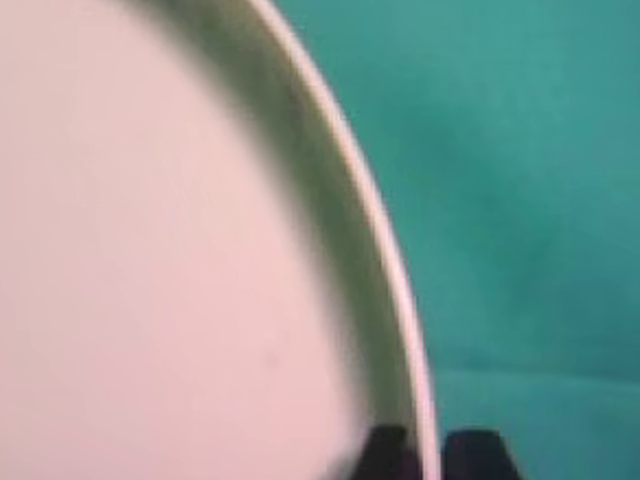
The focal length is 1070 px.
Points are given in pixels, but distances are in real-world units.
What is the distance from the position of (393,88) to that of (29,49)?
97 millimetres

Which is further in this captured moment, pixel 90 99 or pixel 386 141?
pixel 386 141

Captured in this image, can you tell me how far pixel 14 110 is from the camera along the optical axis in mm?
138

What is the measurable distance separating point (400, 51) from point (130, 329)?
0.348 ft

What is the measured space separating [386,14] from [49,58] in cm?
9.7

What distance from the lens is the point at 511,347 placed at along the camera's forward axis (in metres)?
0.224

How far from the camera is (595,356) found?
0.223 m

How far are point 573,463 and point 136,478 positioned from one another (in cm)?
11.9

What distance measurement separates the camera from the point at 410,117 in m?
0.221

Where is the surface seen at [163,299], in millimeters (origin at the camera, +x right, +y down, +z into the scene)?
(-19, 7, 134)

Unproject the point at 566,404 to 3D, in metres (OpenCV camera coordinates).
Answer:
(0.052, 0.035, 0.224)

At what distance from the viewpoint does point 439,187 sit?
0.221 m

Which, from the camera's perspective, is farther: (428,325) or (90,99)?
(428,325)

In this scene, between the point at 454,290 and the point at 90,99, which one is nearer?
the point at 90,99

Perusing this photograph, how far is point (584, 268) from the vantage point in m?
0.222

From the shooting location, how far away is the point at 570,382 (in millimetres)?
224

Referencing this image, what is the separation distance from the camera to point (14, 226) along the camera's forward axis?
0.452 feet

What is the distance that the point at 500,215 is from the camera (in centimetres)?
22.2

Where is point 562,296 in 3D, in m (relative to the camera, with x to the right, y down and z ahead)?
(0.051, 0.012, 0.223)

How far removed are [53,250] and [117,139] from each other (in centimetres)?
1.6
